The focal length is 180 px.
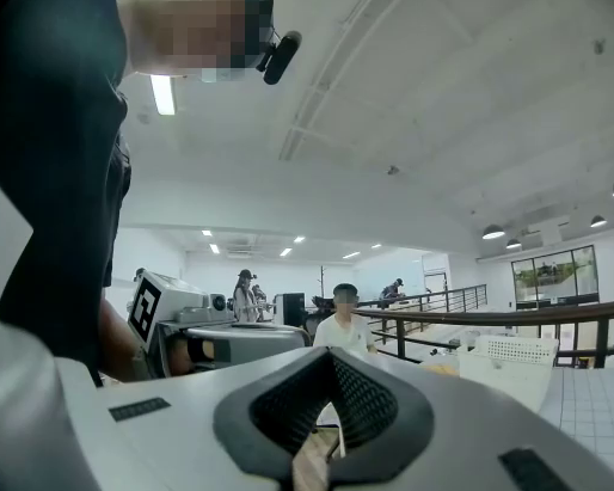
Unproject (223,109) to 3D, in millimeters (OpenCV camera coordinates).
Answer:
(-1131, -1792, 2012)

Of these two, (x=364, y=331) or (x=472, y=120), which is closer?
(x=364, y=331)

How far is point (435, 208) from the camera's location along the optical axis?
156.01 inches

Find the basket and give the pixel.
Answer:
[510, 361]

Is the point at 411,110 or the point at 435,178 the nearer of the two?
the point at 411,110

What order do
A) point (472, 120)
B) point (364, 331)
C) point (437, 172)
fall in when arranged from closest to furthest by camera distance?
point (364, 331) → point (472, 120) → point (437, 172)

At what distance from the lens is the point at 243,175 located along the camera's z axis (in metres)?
2.712

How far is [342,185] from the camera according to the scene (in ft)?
10.490

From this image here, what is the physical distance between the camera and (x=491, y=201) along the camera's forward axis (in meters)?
3.490

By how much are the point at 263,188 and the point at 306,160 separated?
37.04 inches

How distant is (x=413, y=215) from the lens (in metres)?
3.674

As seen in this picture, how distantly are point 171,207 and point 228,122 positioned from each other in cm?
143.2

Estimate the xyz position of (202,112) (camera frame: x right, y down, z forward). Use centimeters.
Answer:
(-144.3, -178.4, 200.4)

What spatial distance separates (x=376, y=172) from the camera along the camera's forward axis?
11.349 ft

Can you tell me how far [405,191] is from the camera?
366.8 centimetres

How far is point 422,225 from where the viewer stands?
3733 mm

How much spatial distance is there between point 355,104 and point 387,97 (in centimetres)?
44.0

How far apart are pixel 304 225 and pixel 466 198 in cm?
457.1
